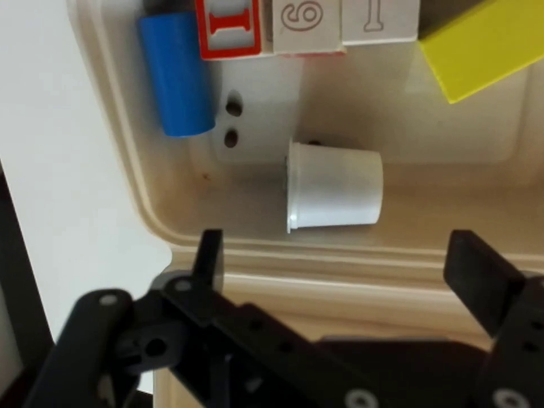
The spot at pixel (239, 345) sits 8.5 centimetres from the camera.
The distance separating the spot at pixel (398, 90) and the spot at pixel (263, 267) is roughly 11.8 centimetres.
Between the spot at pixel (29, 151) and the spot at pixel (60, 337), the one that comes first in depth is the spot at pixel (60, 337).
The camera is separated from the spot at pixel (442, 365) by 9.0 centimetres.
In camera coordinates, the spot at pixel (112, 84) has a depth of 20.8 centimetres.
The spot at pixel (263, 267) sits 23.7 centimetres from the camera.
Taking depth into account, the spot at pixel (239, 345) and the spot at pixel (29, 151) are 27.7 centimetres apart.
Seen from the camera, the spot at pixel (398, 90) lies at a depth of 21.0 centimetres.
